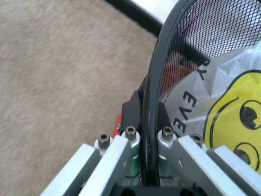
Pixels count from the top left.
The depth of pixel (x=121, y=62) is 420mm.
Of pixel (x=35, y=168) and pixel (x=100, y=91), the one nearer the lens is pixel (x=35, y=168).
The vector from pixel (x=35, y=168) to pixel (x=12, y=76) has a length of 167mm.
Pixel (x=62, y=79) has a depth from the camera of 342mm.
The depth of pixel (x=12, y=76) is 303mm.
